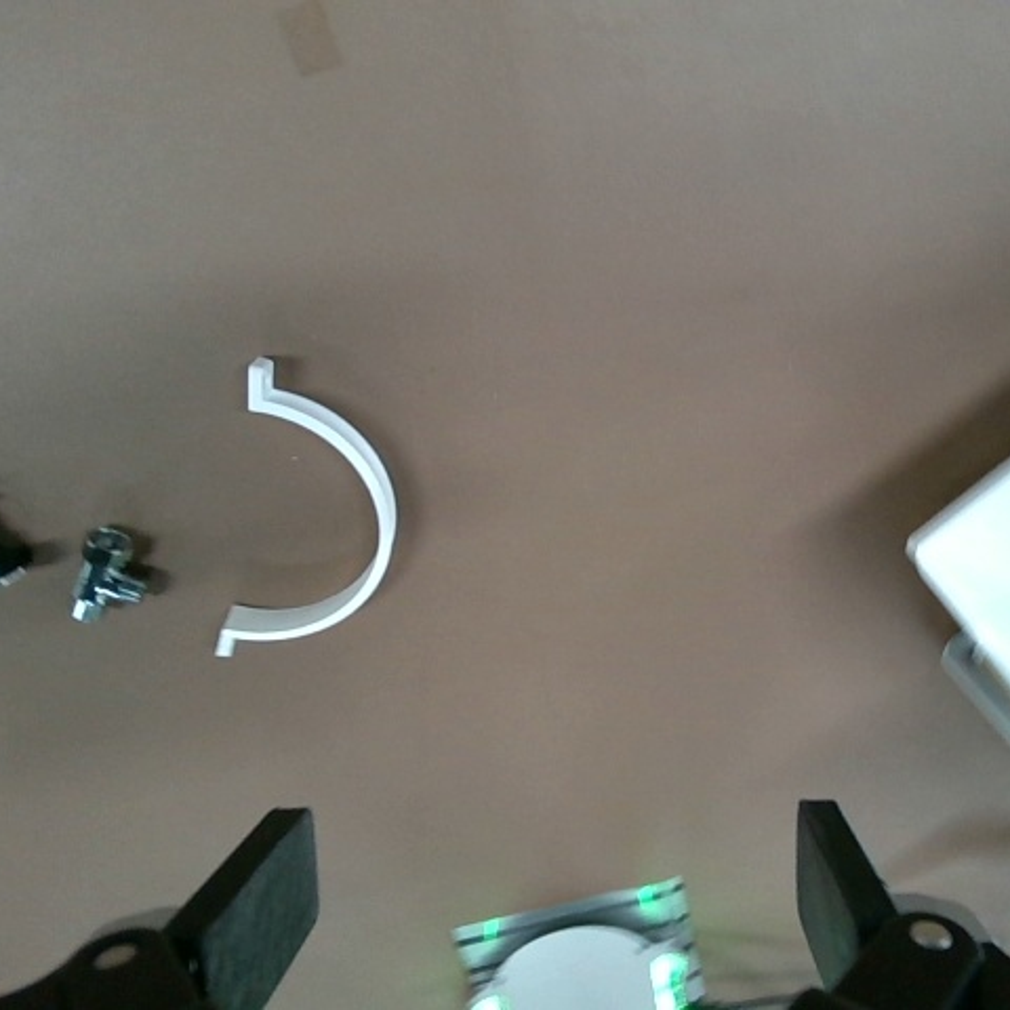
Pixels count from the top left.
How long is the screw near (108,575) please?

5.0 cm

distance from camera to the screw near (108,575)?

48.5 cm

